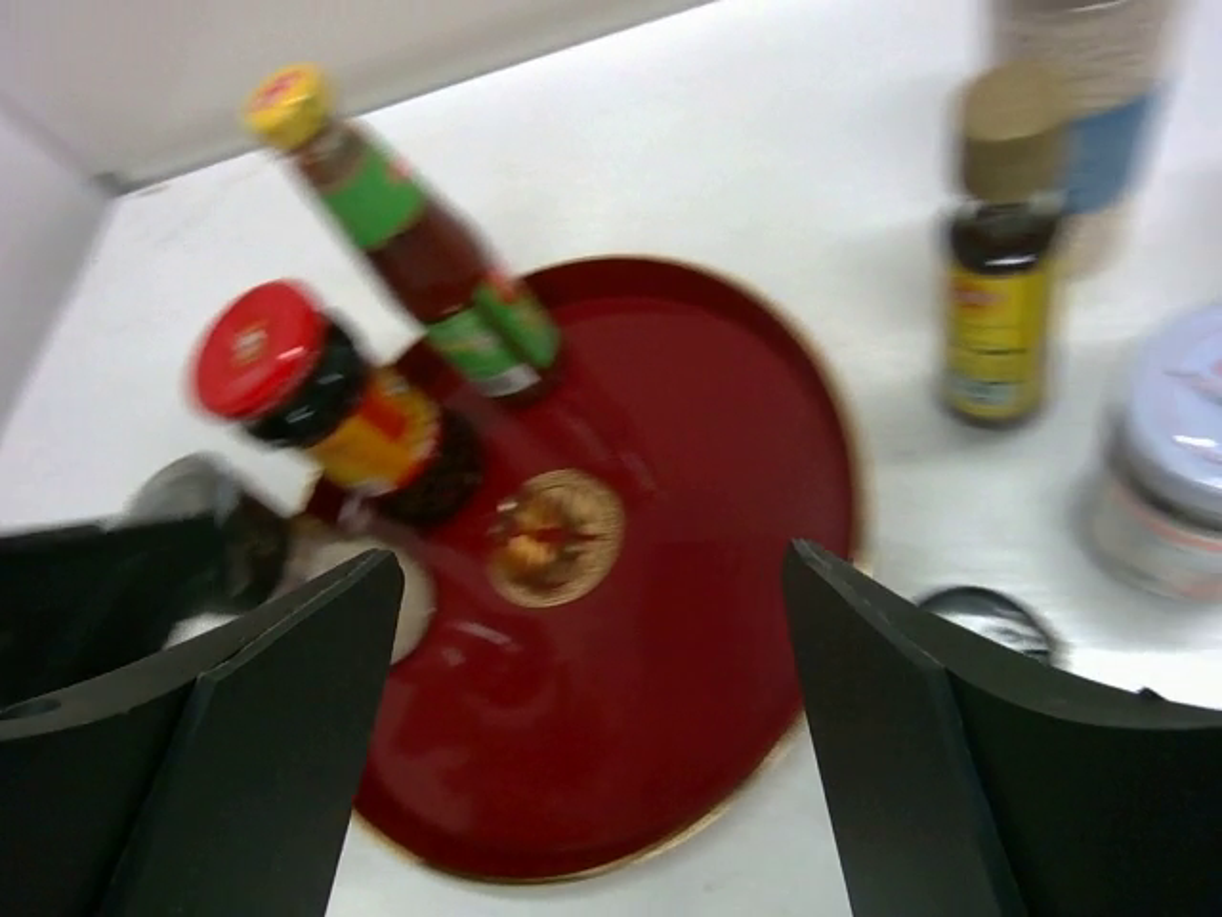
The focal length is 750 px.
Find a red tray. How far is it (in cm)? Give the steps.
Pixel: (558, 740)
Edge pixels: (587, 874), (651, 261)
Apparent size = sqrt((651 - 587)**2 + (874 - 261)**2) = 616 px
Actual size ~ 28.6 cm
Distance from the camera = focal length * actual size / apparent size = 750 * 28.6 / 616 = 34.8 cm
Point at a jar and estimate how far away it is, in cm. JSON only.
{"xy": [1156, 495], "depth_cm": 20.8}
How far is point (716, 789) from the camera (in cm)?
28.5
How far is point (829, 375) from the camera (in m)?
0.32
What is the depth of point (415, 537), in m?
0.40
